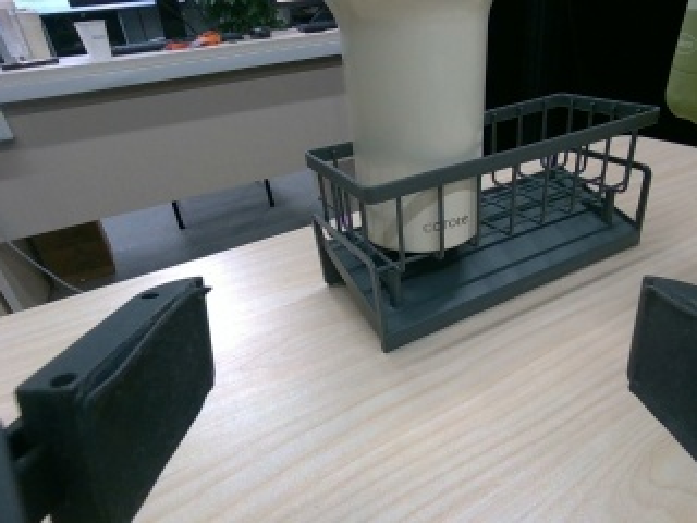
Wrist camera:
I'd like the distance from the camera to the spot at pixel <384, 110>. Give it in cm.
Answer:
24.9 cm
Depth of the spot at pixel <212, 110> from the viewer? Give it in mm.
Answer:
1447 mm
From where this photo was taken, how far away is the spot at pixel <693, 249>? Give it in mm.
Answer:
343 mm
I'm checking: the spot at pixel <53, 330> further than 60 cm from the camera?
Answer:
no
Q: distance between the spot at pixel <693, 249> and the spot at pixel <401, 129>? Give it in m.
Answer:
0.261 m
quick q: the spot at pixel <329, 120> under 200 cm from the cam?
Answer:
yes
